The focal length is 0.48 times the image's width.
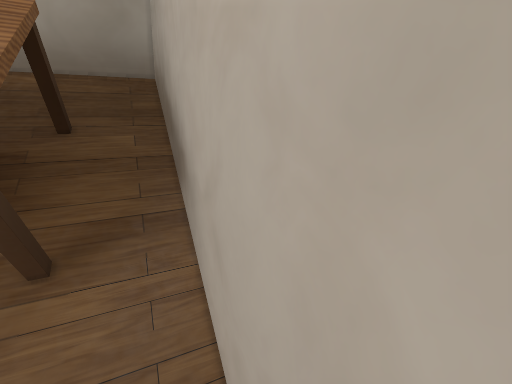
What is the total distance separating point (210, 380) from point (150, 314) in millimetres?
380

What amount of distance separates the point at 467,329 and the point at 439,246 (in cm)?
6.1

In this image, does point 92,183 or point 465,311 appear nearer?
point 465,311

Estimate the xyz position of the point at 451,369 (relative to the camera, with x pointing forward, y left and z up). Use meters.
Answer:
(0.201, -0.154, -0.140)

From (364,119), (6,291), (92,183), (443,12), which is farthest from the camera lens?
(92,183)

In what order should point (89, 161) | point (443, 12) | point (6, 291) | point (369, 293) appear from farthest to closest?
point (89, 161)
point (6, 291)
point (369, 293)
point (443, 12)

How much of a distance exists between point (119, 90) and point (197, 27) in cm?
192.7

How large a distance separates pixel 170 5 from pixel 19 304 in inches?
58.97

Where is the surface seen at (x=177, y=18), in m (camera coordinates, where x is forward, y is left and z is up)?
(1.096, 0.338, 0.748)

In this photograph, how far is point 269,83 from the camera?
41.7 cm

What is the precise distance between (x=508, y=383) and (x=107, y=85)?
2.90 m

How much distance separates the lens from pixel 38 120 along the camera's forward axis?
1.85m

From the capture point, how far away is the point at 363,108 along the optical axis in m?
0.25

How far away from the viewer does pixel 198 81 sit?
875 mm

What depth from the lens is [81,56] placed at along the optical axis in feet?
7.48

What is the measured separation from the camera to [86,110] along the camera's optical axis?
6.711 feet

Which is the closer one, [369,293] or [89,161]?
[369,293]

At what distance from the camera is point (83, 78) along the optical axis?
2355mm

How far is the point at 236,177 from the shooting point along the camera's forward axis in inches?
24.60

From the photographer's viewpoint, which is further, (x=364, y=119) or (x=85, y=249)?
(x=85, y=249)

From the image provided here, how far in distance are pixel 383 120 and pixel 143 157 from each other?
184.7 cm

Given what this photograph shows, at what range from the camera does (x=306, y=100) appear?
0.33 m

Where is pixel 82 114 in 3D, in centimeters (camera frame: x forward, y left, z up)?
(200.1, 136.5, 61.0)
